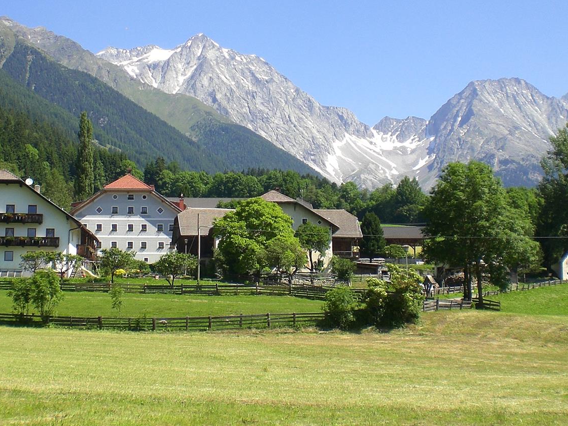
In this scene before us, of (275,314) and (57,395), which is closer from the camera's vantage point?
(57,395)

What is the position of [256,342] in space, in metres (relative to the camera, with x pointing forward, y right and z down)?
(36.31, -1.53, 7.03)

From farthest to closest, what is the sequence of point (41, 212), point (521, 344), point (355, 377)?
point (41, 212)
point (521, 344)
point (355, 377)

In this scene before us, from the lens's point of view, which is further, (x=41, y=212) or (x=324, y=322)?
(x=41, y=212)

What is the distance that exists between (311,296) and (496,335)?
64.4ft

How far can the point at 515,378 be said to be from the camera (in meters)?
26.8

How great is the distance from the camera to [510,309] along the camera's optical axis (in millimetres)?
58465

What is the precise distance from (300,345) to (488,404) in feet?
51.2

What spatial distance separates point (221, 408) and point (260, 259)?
172 feet

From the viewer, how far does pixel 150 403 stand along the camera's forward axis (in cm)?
1742

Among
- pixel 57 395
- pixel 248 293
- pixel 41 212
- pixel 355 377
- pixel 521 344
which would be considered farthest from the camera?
pixel 41 212

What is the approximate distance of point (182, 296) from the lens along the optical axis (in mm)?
56034

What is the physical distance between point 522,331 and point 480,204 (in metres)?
20.4

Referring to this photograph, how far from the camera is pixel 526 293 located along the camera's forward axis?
71.5 meters

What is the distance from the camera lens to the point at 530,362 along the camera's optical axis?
32.4 metres

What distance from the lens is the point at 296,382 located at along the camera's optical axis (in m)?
22.7

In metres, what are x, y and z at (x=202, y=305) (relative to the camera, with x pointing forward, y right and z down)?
(50.64, -6.31, 7.09)

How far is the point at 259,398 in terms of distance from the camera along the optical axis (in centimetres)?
1922

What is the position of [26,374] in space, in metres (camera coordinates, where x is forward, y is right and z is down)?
(20.79, -8.20, 5.15)

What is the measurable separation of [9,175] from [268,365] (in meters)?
54.4

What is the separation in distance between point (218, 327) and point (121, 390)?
2189 cm

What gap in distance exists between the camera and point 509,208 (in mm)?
63584

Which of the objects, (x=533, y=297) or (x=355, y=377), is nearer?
(x=355, y=377)
